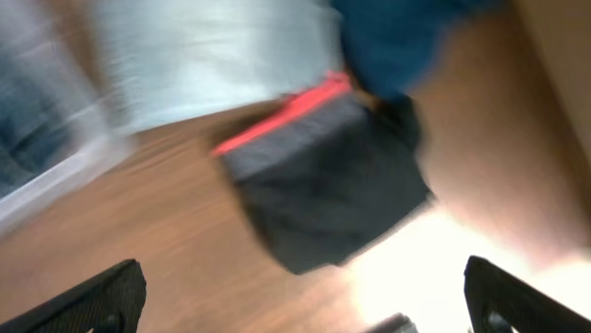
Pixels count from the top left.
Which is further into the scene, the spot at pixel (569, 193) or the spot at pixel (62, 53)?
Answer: The spot at pixel (569, 193).
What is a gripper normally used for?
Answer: A gripper is normally used for grasping and holding objects.
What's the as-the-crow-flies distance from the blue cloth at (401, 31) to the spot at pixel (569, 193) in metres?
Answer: ~0.35 meters.
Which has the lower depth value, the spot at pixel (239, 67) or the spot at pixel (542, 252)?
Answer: The spot at pixel (239, 67).
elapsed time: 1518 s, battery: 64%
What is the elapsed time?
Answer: The elapsed time is 1518 s.
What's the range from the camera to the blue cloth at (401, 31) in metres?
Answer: ~0.39 meters.
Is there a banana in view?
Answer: No, there is no banana in view.
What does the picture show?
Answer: A blurry view of a dark folded cloth with a red edge on a brown wooden surface, with other bluish fabric-like items and a clear plastic-looking container nearby, and black gripper tips at the bottom corners.
